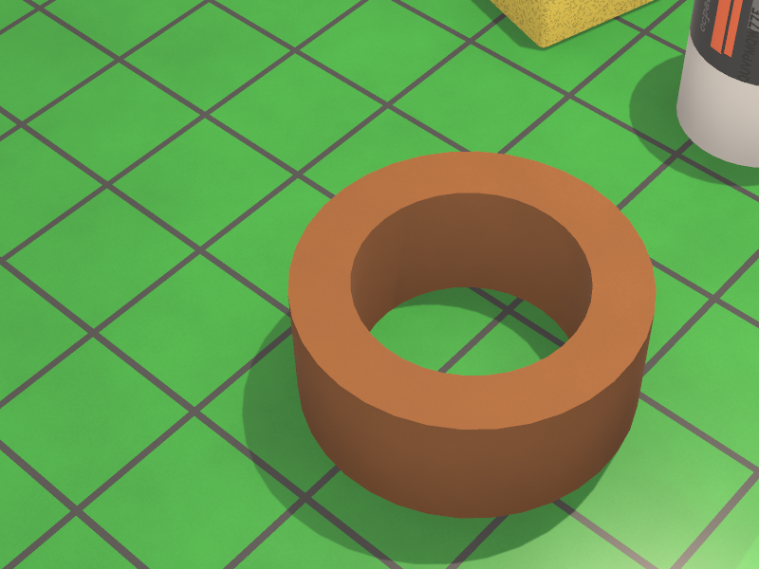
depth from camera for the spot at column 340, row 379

Approx. 44.4 cm

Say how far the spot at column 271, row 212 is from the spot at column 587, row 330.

Approx. 15.1 cm

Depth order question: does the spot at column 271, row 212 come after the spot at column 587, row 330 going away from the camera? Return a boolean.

True

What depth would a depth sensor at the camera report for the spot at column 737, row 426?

Approx. 48.8 cm

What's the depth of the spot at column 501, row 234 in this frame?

Approx. 50.6 cm

